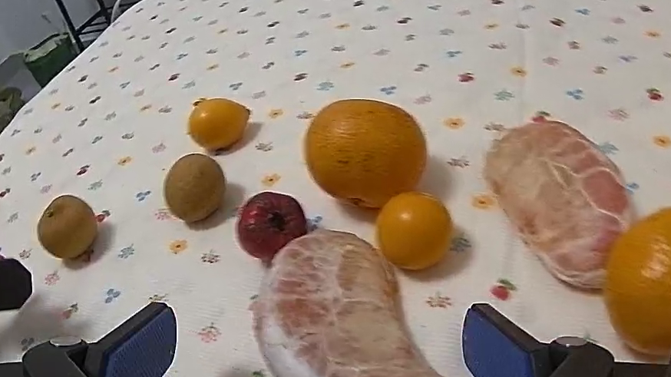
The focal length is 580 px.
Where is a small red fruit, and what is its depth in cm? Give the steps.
Position in the image: (272, 217)
Edge pixels: (240, 245), (296, 201)
Apparent size = √((296 - 240)² + (245 - 201)²) = 71 px
Real size ≈ 2.5 cm
Depth = focal length × real size / apparent size = 580 × 2.5 / 71 = 20.4 cm
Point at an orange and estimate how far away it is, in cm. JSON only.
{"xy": [669, 266], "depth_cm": 12.3}
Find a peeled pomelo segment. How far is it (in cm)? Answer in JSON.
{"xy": [559, 190], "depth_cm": 17.3}
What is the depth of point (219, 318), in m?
0.191
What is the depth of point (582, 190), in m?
0.167
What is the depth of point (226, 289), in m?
0.201
